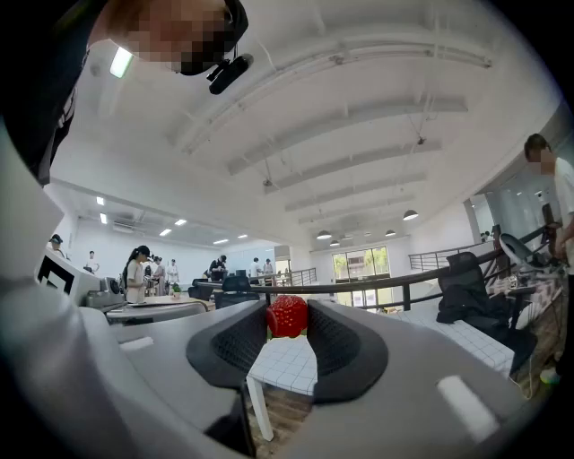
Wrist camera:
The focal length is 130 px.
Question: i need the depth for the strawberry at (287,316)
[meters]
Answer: about 0.10 meters

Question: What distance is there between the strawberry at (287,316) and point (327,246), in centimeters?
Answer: about 738 centimeters

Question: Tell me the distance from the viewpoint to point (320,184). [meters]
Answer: about 4.25 meters

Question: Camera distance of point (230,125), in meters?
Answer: about 1.94 meters

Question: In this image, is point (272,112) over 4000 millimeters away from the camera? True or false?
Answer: false

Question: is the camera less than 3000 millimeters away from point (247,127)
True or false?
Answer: true

